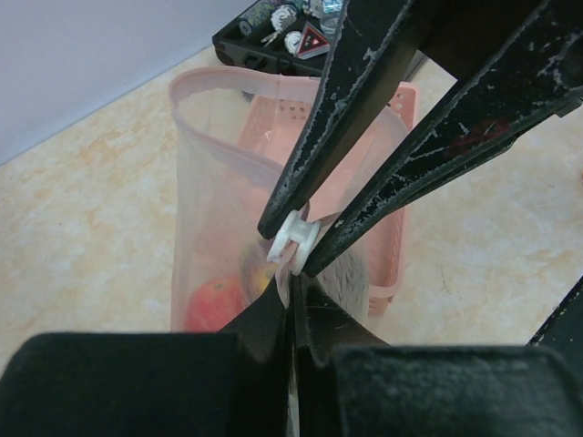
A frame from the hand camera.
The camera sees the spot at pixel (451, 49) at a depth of 11.7cm.
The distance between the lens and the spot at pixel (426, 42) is 12.4cm.
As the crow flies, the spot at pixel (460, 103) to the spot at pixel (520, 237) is 43.6cm.
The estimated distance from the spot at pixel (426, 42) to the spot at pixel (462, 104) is 5.9cm.
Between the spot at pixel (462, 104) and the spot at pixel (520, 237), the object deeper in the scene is the spot at pixel (520, 237).
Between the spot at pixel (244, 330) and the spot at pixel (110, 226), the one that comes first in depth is the spot at pixel (244, 330).
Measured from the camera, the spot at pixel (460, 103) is 7.7cm away.
